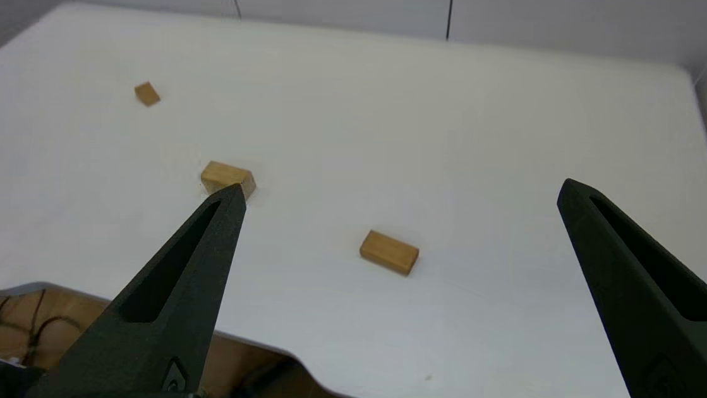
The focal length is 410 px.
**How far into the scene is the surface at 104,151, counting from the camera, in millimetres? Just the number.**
584

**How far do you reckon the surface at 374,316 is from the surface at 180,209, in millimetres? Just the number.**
277

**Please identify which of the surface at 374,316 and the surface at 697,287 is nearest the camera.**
surface at 697,287

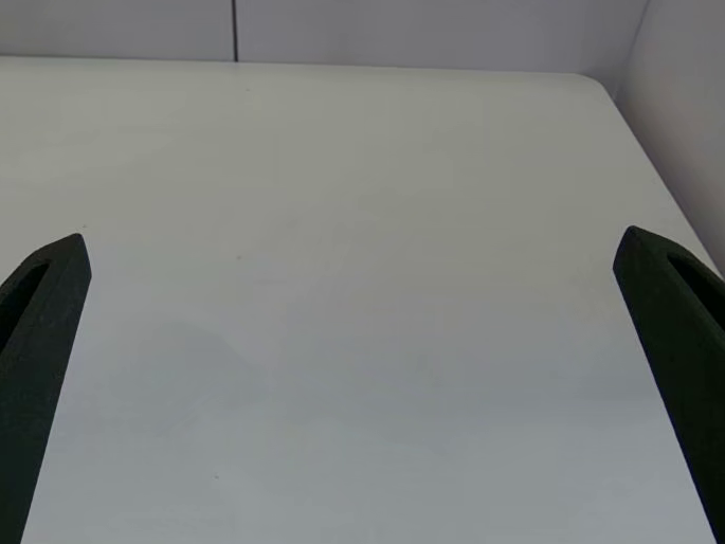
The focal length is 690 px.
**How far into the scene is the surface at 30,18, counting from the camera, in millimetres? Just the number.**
605

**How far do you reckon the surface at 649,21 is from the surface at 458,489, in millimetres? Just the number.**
474

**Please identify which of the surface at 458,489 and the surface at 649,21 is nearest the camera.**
surface at 458,489

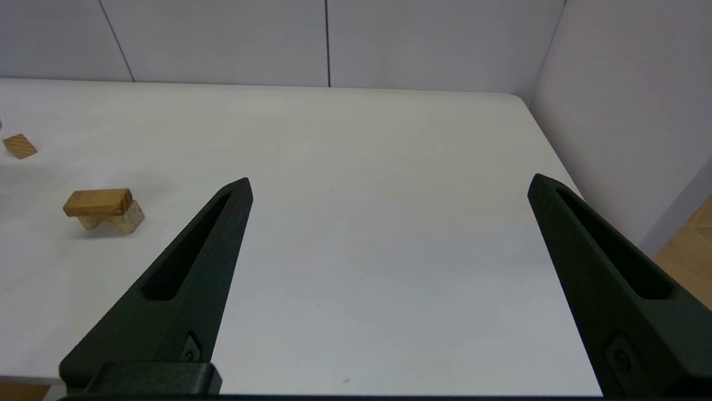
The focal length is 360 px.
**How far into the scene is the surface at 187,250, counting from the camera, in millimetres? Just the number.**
92

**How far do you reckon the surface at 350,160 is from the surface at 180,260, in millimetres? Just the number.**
405

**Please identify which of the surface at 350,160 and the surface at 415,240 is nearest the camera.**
surface at 415,240

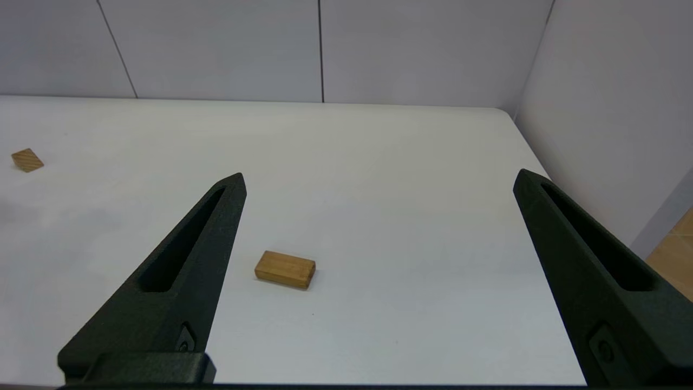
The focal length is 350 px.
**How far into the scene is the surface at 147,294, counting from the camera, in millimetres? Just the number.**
73

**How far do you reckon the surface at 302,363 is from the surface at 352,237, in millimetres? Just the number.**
147

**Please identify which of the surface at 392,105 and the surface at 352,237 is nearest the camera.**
surface at 352,237

